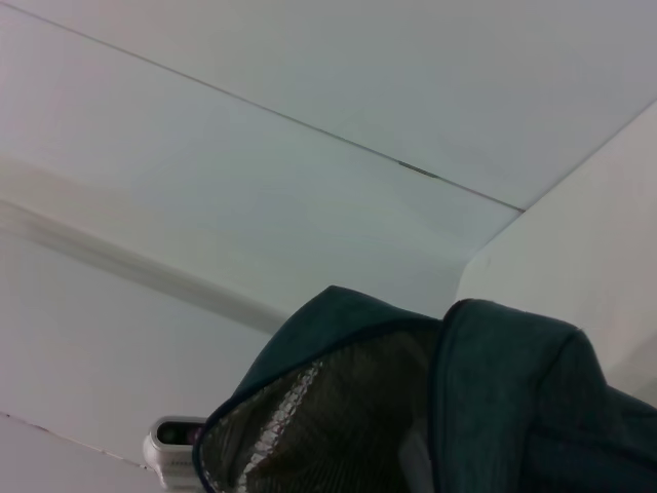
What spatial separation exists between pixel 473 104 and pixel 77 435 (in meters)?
1.06

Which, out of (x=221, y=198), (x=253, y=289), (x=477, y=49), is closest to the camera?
(x=477, y=49)

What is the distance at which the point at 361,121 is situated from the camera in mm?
606

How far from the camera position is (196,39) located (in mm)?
572

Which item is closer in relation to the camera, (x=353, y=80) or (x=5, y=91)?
(x=353, y=80)

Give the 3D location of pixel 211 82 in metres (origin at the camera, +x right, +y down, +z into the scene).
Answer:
(-0.123, -0.165, 0.622)

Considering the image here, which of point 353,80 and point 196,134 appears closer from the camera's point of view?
point 353,80

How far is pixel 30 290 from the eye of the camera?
4.027ft

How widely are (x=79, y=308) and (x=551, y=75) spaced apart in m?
1.04

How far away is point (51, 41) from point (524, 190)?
1.654 ft

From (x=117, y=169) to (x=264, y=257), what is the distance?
0.841ft

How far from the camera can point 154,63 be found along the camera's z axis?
2.039 ft

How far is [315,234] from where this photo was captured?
857 mm

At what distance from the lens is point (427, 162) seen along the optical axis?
63.7cm

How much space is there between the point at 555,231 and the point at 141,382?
36.64 inches

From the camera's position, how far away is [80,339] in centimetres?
123.8

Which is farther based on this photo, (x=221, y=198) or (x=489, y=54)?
(x=221, y=198)

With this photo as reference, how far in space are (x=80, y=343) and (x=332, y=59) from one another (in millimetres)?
926

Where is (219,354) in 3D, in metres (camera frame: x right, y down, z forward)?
(-0.236, 0.216, 1.268)

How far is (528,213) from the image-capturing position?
0.66 meters

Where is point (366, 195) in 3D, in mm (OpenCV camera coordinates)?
(37, -62, 724)

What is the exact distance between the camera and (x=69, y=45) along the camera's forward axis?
2.097ft

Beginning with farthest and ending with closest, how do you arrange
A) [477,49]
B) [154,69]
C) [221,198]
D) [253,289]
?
[253,289] → [221,198] → [154,69] → [477,49]
